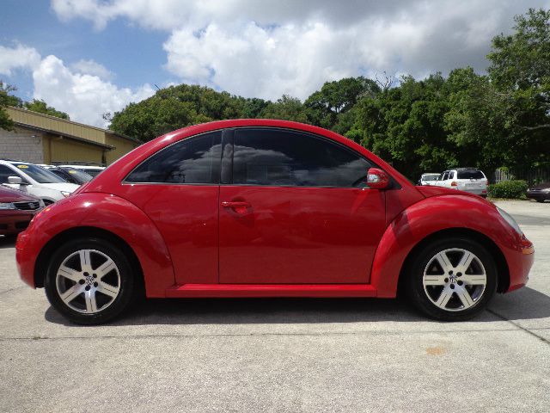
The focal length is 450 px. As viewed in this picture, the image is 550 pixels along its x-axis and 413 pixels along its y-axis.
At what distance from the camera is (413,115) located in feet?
118

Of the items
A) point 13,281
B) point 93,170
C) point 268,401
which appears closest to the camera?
point 268,401

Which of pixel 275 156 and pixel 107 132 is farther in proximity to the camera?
pixel 107 132

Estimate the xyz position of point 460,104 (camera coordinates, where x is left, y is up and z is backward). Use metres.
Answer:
(-11.49, 6.32, -28.09)

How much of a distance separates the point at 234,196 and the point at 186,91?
74316mm

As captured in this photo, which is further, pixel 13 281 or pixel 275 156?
pixel 13 281

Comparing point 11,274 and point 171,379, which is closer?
point 171,379

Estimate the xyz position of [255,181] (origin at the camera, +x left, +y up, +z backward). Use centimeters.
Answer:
(16, 20, -372)

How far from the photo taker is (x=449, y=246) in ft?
12.1

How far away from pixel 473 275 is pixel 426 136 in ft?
113

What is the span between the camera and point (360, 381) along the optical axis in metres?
2.72

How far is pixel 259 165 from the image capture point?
12.4 feet

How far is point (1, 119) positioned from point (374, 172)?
25.0 meters

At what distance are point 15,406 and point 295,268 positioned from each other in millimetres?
2074

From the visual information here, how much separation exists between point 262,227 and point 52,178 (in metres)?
9.23

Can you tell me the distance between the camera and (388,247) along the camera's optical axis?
3670 millimetres

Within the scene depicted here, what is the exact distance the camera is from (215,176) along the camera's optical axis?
373 centimetres

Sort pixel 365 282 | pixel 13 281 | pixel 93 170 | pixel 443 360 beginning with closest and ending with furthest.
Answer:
1. pixel 443 360
2. pixel 365 282
3. pixel 13 281
4. pixel 93 170

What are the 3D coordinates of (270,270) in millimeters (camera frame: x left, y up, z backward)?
(38, -519, -3672)

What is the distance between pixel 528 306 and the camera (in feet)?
13.9

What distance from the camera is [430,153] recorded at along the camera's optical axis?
35.7 metres

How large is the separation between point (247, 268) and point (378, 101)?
4111 centimetres

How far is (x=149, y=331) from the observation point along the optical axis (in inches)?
141
